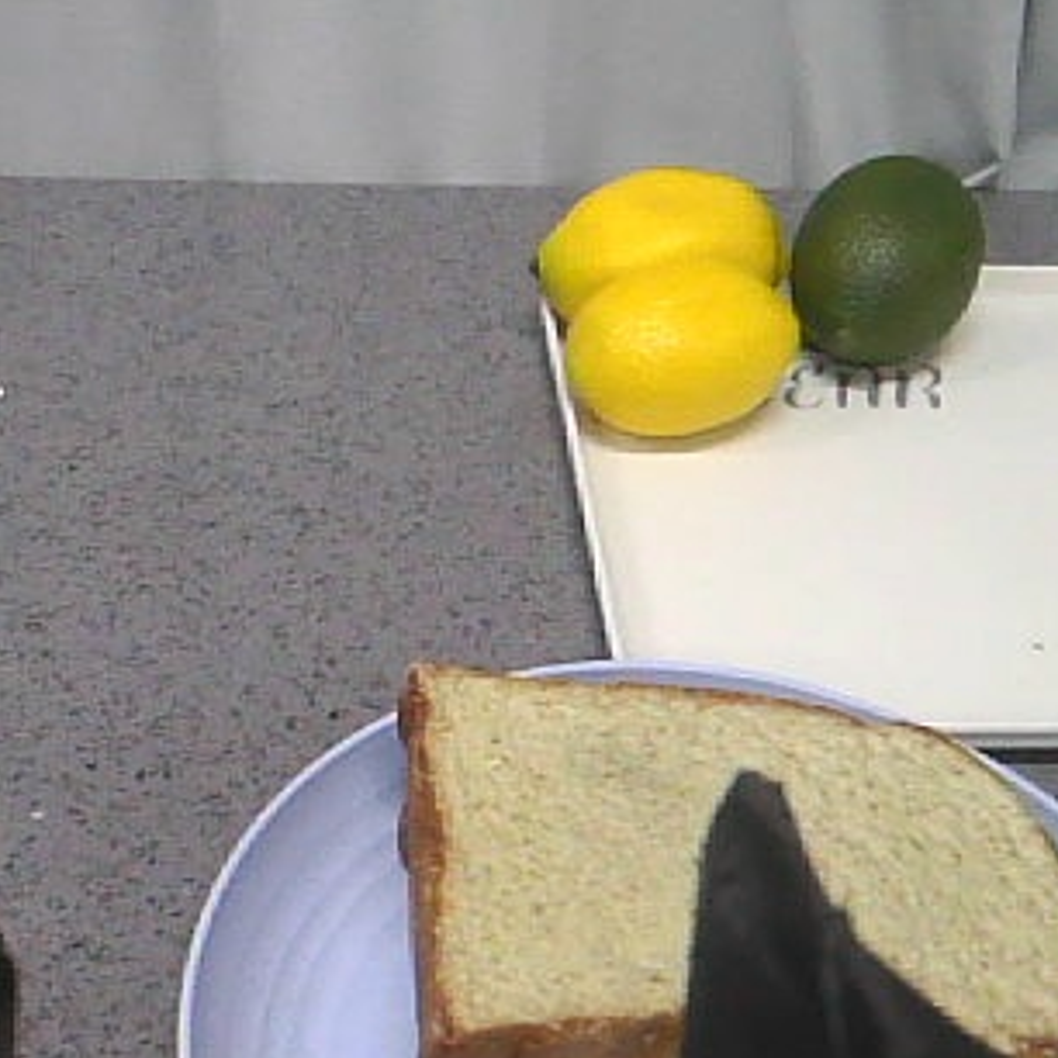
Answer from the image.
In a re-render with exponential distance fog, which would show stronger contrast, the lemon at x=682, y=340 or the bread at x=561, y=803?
the bread

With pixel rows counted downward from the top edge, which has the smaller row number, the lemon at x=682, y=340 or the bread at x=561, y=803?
the lemon

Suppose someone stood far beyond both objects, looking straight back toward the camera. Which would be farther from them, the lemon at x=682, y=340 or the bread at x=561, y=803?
the bread

